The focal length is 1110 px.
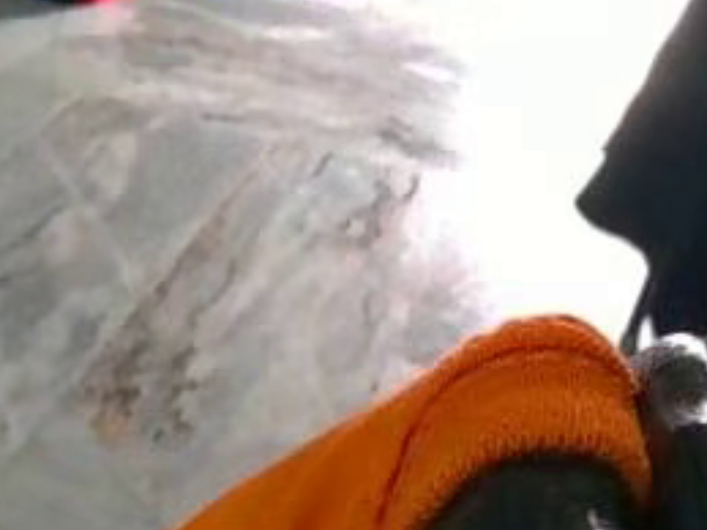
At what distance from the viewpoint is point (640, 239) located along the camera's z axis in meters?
0.987

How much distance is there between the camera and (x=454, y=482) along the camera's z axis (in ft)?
0.226

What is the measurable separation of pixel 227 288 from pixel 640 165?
2.035 ft

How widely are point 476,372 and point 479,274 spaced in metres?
1.427

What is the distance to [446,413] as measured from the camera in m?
0.077

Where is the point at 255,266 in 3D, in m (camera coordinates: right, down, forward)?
(-0.122, 0.005, 1.457)

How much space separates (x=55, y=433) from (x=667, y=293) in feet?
2.094

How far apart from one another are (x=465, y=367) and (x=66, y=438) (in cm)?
114.1

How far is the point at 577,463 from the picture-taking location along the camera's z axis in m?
0.068

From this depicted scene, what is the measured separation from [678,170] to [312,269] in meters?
0.647

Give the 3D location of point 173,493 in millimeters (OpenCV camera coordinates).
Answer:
(-176, 228, 1121)

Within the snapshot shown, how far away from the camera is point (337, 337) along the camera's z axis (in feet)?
4.441

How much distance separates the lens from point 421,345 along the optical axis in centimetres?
136.1

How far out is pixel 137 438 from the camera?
1180mm

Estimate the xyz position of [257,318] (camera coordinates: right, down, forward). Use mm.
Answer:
(-112, 67, 1367)

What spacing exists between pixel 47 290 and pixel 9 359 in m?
0.128

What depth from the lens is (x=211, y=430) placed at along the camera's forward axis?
119.9cm

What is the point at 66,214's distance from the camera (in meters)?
1.502
